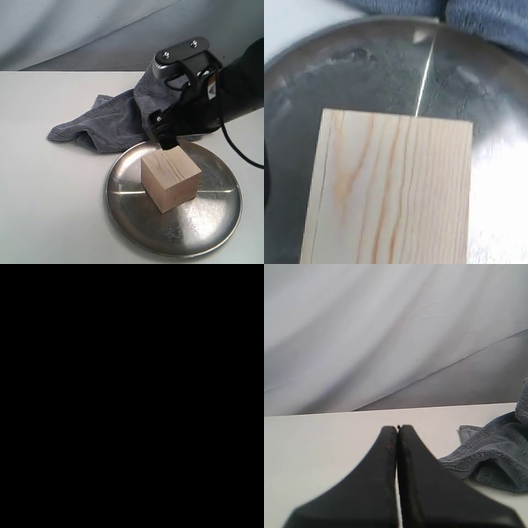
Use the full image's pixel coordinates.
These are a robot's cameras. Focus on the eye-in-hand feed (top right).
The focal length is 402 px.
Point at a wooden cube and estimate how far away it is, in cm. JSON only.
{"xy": [389, 196], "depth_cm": 19.4}
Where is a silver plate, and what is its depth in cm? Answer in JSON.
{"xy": [344, 69], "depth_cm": 29.0}
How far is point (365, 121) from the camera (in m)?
0.200
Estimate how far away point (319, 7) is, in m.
0.299
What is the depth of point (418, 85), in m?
0.290
